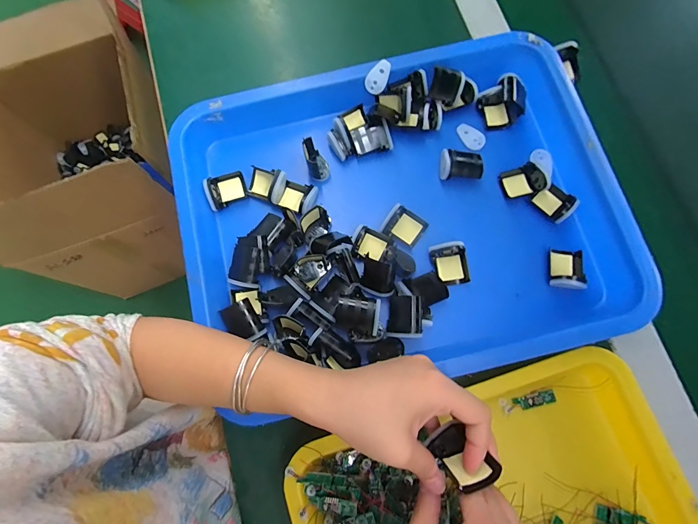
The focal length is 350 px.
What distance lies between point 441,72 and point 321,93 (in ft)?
0.431

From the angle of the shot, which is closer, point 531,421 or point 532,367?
point 532,367

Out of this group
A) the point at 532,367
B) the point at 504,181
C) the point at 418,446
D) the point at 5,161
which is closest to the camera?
the point at 418,446

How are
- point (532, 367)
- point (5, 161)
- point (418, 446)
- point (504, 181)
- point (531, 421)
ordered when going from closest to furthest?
point (418, 446) → point (532, 367) → point (531, 421) → point (504, 181) → point (5, 161)

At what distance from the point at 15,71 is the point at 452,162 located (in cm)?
111.4

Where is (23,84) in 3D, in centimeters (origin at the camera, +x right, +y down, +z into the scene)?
(-83.6, -45.5, 88.9)

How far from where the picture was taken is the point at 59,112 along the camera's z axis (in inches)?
39.08

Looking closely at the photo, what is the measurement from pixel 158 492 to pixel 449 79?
467 mm

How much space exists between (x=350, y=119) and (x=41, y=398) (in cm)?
36.4

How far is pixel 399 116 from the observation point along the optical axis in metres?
0.398

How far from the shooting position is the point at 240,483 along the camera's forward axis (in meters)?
0.322

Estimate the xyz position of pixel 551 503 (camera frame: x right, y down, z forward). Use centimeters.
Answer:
(18.1, 21.7, 30.7)

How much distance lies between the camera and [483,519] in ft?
0.693

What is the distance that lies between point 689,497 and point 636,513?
4.4 cm

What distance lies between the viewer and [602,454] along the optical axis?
1.056 feet

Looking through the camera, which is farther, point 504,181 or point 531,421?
point 504,181

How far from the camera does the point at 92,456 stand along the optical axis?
0.195 metres

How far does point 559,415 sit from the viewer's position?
0.343 metres

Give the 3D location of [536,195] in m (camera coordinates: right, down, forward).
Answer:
(0.205, -0.072, 0.389)

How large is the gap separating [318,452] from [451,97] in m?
0.398

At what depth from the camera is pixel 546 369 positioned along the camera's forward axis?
32.6 centimetres

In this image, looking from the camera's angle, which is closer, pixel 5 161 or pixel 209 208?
pixel 209 208

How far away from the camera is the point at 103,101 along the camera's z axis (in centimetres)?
105.2
